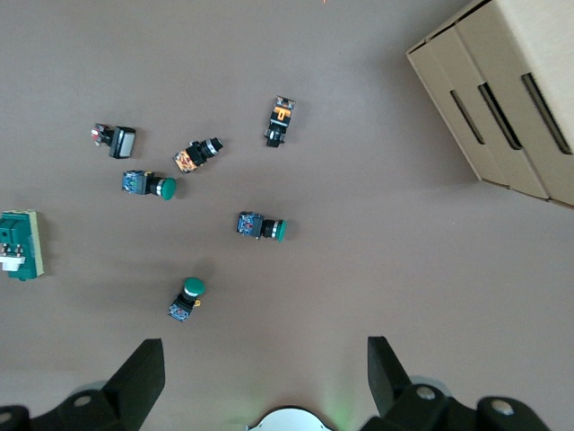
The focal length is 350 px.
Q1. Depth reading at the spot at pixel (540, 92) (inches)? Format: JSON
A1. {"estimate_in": 12.1}

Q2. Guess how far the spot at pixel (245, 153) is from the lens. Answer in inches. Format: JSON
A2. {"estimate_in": 22.5}

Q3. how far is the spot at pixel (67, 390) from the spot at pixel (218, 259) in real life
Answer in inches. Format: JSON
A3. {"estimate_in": 17.3}

